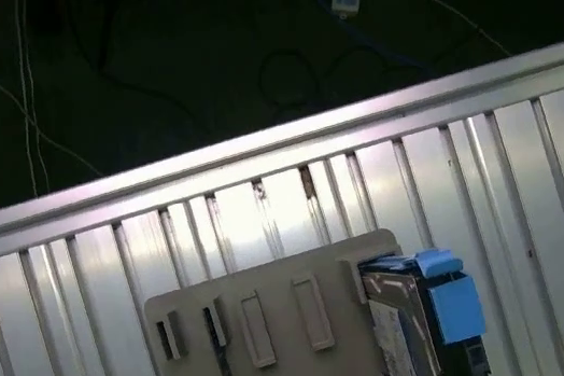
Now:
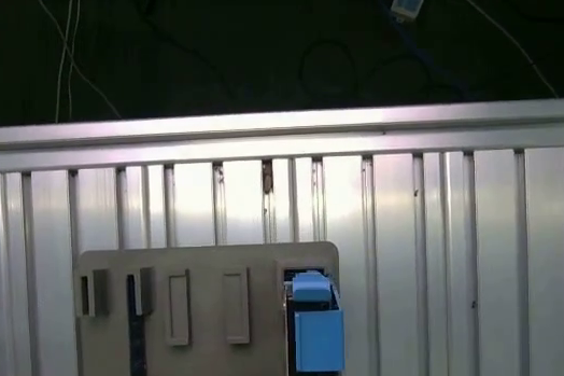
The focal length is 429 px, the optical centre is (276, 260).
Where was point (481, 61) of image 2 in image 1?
[429, 36]
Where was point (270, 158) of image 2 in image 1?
[306, 164]
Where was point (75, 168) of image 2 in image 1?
[118, 220]
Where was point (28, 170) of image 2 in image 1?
[71, 234]
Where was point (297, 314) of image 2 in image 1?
[432, 289]
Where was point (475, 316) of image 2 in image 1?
[535, 263]
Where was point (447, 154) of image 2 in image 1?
[469, 119]
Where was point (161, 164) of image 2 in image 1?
[202, 195]
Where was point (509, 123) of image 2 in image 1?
[518, 76]
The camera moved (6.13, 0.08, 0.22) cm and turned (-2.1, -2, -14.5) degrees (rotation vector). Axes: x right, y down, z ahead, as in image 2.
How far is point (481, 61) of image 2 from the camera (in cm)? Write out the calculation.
Match in image 1: (429, 36)
Lens distortion: small
Corrected for the turn = (429, 36) rotated by (2.1, 2, 14.5) degrees = (504, 61)
Parallax in x = 504 − 481 = 23 px
Pixels from centre = 504 − 276 = 228 px
Depth = (focal length × move right − pixels from centre × move ahead) / parallax = (429 × 6.13 − 228 × 0.22) / 23 = (2629.77 − 50.16) / 23 = 2579.61 / 23 = 112.2 cm
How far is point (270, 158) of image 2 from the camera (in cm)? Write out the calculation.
Match in image 1: (306, 164)
Lens distortion: small
Corrected for the turn = (306, 164) rotated by (2.1, 2, 14.5) degrees = (347, 160)
Parallax in x = 347 − 270 = 77 px
Pixels from centre = 347 − 276 = 71 px
Depth = (focal length × move right − pixels from centre × move ahead) / parallax = (429 × 6.13 − 71 × 0.22) / 77 = (2629.77 − 15.62) / 77 = 2614.15 / 77 = 34.0 cm
